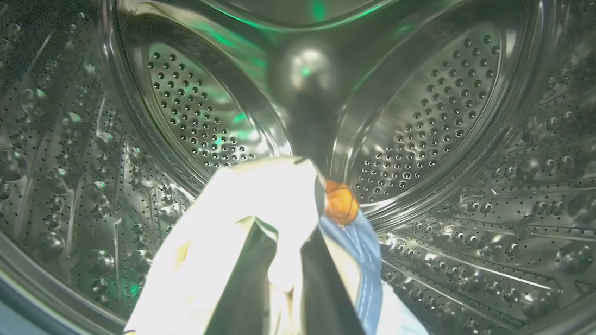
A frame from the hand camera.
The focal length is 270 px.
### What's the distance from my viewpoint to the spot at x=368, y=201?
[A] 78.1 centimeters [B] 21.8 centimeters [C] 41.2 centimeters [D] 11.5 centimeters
C

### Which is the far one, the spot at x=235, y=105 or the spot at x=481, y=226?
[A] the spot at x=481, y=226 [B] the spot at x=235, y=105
B

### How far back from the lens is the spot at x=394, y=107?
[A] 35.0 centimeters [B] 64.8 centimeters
A

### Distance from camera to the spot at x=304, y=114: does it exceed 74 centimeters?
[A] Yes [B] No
B

